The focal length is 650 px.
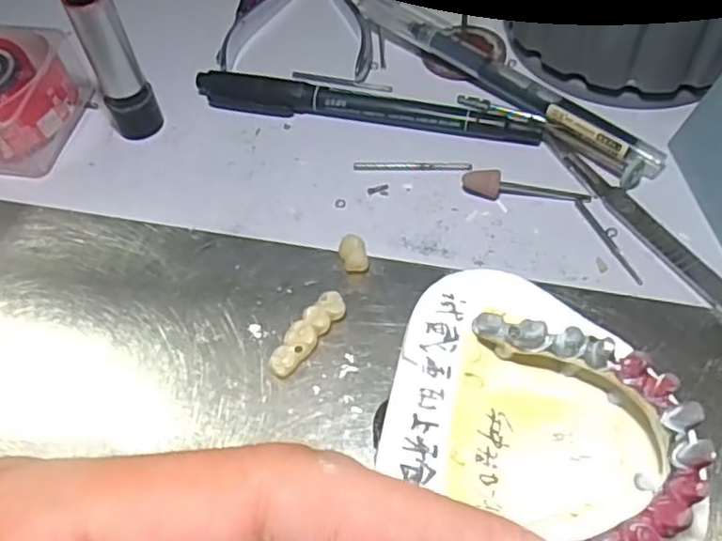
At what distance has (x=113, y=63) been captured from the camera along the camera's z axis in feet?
0.793

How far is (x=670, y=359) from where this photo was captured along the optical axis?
19.6cm

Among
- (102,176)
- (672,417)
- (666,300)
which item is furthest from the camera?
(102,176)

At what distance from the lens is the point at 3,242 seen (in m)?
0.238

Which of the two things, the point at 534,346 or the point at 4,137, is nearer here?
the point at 534,346

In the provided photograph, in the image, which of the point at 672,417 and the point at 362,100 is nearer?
the point at 672,417

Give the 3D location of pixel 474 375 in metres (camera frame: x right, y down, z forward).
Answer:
(0.024, 0.022, 0.140)

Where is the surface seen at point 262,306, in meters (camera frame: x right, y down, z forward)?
(-0.032, 0.012, 0.215)

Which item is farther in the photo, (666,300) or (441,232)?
(441,232)

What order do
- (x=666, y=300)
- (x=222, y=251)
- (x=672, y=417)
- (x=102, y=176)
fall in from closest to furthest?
(x=672, y=417) < (x=666, y=300) < (x=222, y=251) < (x=102, y=176)

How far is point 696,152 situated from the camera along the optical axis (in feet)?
0.759

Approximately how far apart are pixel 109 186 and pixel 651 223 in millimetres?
199

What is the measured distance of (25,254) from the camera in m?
0.233

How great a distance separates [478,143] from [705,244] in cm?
8.7

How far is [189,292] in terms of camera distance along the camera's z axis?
0.219 m

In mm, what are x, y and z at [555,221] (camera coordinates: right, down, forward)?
(68, -17, 229)

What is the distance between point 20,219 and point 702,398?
24.0cm

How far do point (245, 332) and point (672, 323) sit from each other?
0.440 ft

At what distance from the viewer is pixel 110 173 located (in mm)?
257

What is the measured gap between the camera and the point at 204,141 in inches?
10.41

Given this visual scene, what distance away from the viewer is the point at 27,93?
243 millimetres

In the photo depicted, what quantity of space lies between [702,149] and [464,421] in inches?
5.96

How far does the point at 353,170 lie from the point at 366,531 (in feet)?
0.594
